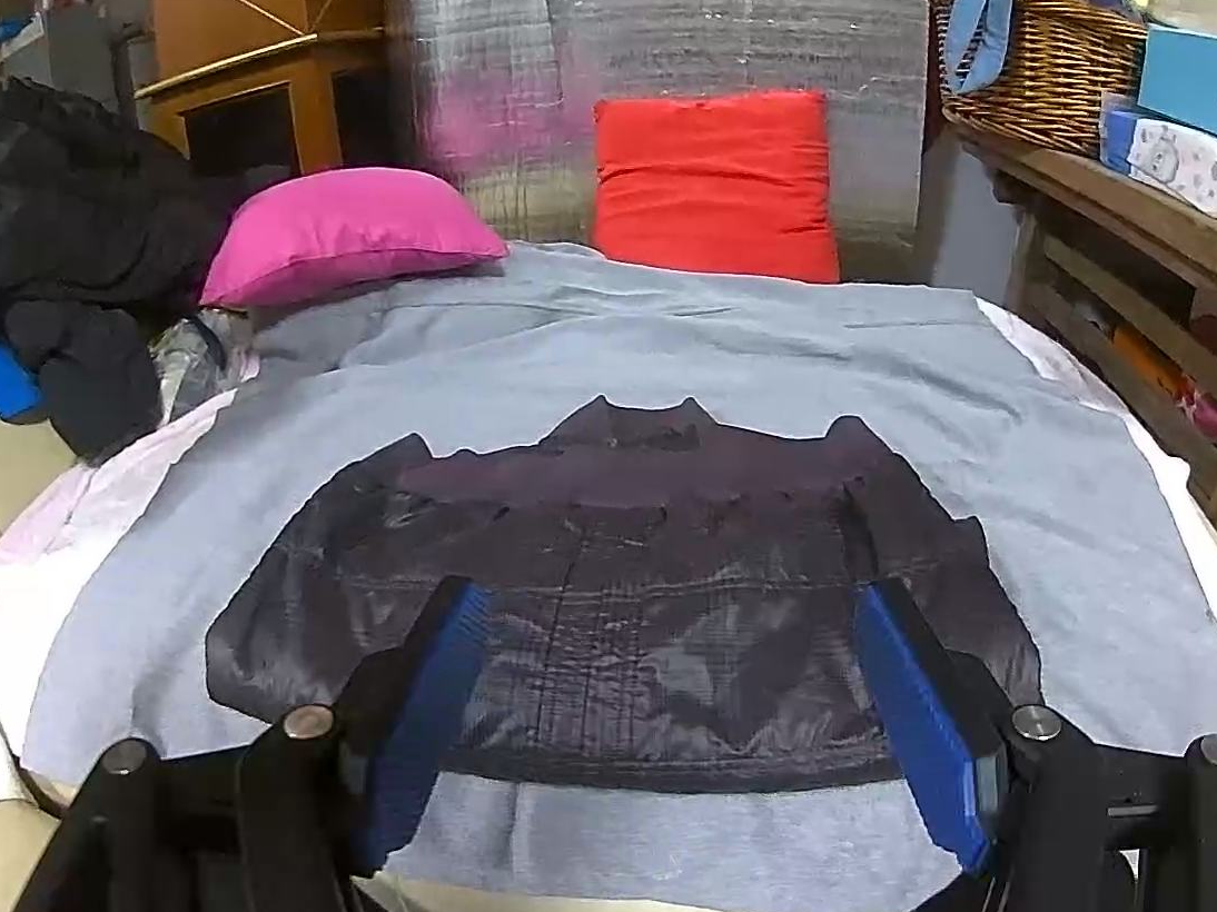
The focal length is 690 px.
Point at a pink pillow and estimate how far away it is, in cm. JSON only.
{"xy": [303, 238], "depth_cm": 74.7}
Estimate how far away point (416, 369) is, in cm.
79.0
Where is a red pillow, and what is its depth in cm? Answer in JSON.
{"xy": [722, 182], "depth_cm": 109.5}
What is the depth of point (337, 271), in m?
0.790
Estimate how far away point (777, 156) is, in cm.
109.8
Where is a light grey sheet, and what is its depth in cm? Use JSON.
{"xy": [475, 364], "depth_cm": 78.9}
